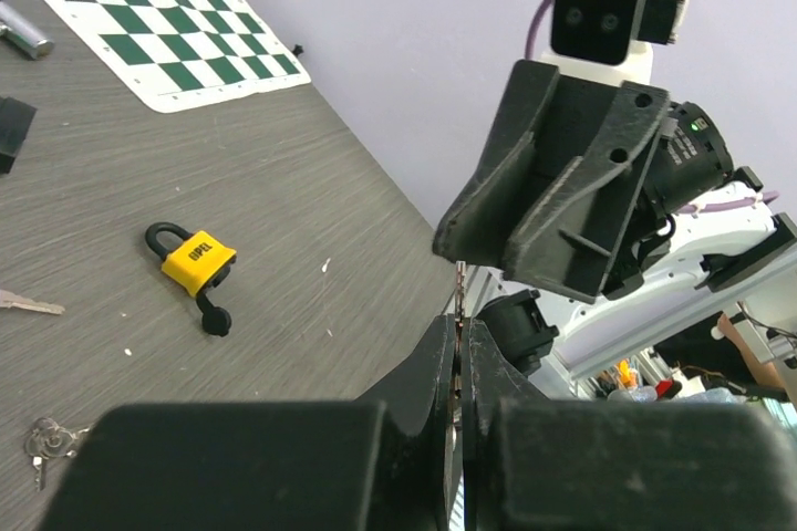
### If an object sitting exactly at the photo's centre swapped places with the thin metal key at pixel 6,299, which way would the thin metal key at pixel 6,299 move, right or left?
Right

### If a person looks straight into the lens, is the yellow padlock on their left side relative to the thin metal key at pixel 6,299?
Yes

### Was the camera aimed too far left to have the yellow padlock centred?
No

